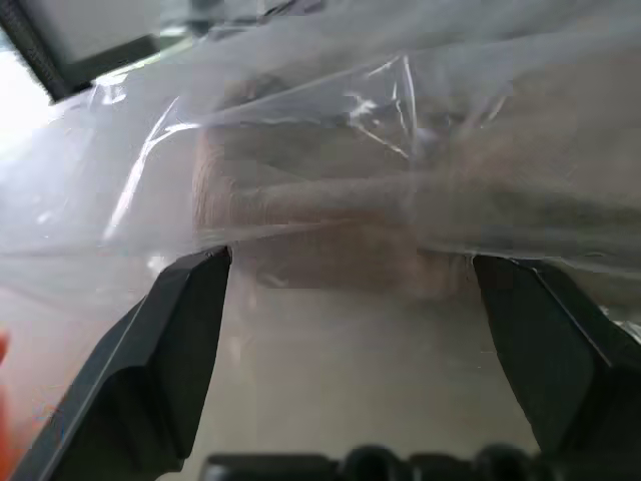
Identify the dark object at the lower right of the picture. It is one of the gripper's black fingers.
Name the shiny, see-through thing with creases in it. Clear plastic, like a bag
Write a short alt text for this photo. Close-up through a robot gripper's view
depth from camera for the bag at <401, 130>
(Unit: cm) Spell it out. Ten centimetres
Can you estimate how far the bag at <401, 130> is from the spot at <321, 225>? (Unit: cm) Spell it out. Three centimetres
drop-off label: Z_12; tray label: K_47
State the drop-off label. Z_12
